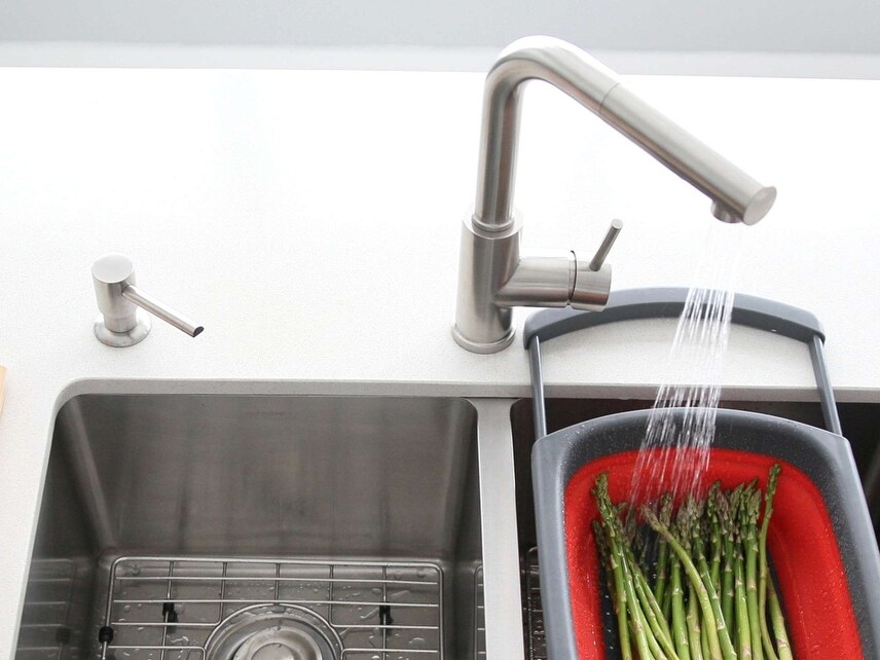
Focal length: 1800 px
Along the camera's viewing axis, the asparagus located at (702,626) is 1.34 m out.
